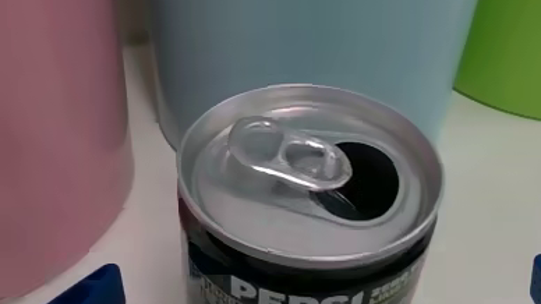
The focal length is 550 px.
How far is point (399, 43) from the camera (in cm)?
21.0
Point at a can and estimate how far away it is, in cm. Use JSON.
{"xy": [306, 247], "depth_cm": 9.3}
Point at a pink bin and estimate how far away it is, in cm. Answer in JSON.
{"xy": [66, 161], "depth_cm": 18.3}
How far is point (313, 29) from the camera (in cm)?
19.7
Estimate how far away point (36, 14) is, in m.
0.15
